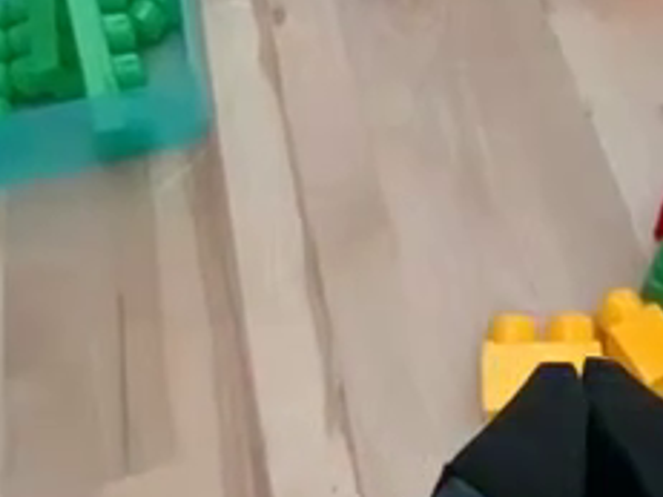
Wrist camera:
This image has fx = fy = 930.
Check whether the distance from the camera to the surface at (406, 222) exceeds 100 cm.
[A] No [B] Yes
A
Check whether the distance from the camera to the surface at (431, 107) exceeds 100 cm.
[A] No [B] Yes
A
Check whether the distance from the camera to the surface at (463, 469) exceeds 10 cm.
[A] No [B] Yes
A
